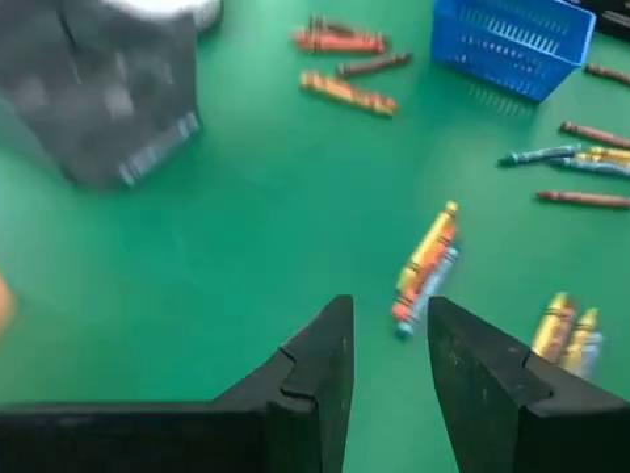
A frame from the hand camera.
**Question:** With columns numbered from the right edge, is the column shift that would bring the blue crayon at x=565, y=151 to the centre positive or negative?
**Answer:** positive

**Question:** Does the right half of the photo contain less or more of the blue crayon than the left half?
**Answer:** more

**Question:** If this photo were printed and then turned round through a full circle, which side would the grey bin at x=63, y=76 be on, right or left?
**Answer:** left

